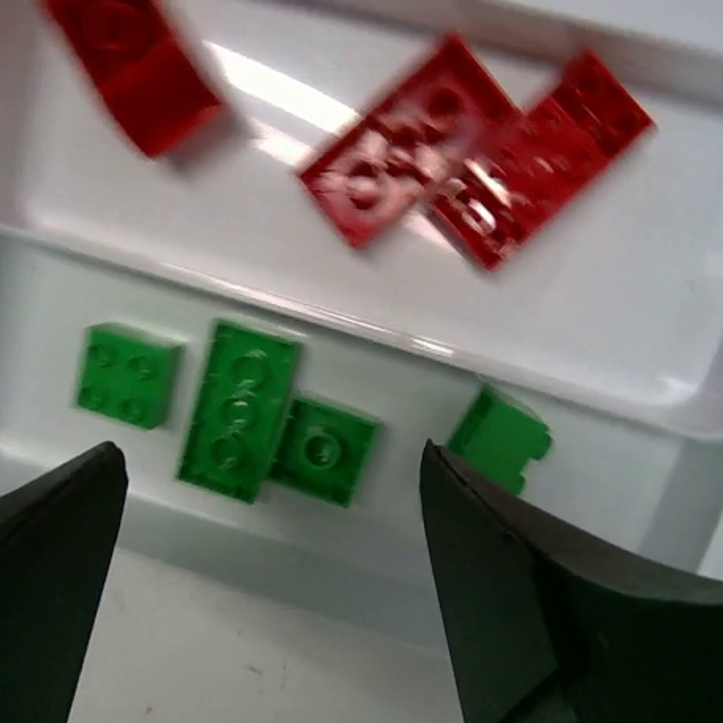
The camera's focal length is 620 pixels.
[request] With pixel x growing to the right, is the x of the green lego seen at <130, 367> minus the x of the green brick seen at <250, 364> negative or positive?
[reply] Negative
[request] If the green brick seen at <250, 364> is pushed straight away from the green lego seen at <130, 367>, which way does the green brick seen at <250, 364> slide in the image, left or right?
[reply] Right
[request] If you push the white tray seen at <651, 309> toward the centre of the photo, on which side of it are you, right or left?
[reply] Right
